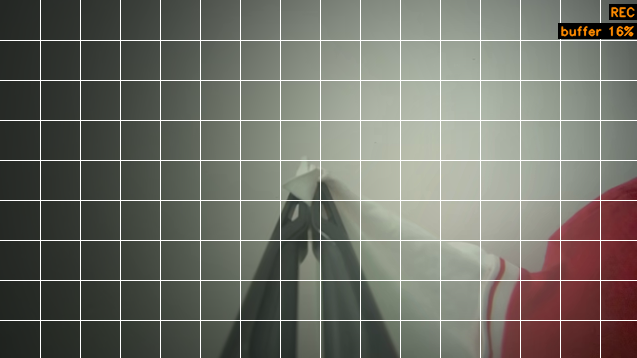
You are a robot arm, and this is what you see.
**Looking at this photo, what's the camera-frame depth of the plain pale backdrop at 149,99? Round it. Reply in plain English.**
Somewhere near 39 centimetres.

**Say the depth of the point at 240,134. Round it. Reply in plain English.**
Roughly 39 centimetres from the viewpoint.

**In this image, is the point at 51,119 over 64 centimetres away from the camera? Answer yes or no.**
No

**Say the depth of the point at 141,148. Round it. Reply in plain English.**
I'd say 38 centimetres.

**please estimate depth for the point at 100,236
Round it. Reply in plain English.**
35 centimetres, roughly.

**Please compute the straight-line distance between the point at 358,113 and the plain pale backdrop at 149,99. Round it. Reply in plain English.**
Roughly 34 centimetres.

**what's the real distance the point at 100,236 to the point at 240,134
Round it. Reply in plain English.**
It's about 26 centimetres.

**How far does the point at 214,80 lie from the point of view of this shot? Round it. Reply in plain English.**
Somewhere near 40 centimetres.

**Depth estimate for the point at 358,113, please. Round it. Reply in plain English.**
Its depth is about 39 centimetres.

